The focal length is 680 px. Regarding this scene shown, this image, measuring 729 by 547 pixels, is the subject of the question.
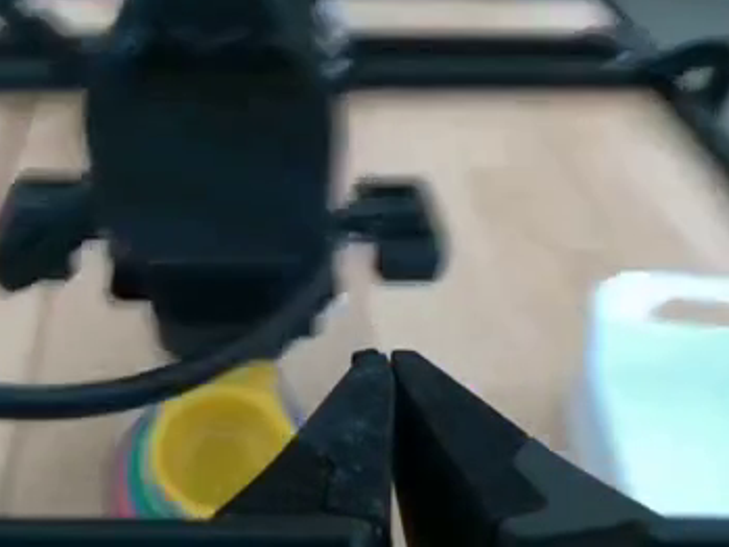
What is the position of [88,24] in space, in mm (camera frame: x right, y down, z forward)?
(-249, -225, 588)

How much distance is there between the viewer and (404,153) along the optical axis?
520 millimetres

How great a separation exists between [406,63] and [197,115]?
1.528 ft

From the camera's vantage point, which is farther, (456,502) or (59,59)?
(59,59)

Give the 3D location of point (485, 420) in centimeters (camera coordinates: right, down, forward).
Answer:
(1.4, 1.7, 8.0)

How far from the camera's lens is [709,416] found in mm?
377

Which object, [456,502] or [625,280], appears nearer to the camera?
[456,502]

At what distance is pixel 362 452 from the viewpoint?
0.070m

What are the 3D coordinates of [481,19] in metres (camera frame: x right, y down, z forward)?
(0.113, -0.249, 0.665)

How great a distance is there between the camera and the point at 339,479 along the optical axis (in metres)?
0.064

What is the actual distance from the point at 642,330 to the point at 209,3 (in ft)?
0.898

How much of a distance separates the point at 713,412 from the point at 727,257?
0.141m

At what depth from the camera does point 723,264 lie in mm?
472

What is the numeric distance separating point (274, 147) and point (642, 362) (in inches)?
10.62

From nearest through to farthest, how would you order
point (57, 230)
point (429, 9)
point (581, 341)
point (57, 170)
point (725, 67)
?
1. point (57, 230)
2. point (581, 341)
3. point (57, 170)
4. point (725, 67)
5. point (429, 9)

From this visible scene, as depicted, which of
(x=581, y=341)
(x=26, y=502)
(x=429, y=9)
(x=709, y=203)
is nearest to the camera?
(x=26, y=502)

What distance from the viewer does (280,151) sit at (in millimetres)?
153

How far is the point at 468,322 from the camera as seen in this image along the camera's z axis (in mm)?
408

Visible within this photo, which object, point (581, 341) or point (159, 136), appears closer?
point (159, 136)

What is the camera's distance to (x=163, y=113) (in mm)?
144

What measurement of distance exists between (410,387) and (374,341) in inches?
11.90

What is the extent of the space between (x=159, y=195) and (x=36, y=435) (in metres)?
0.227

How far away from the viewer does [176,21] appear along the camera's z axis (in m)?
0.134
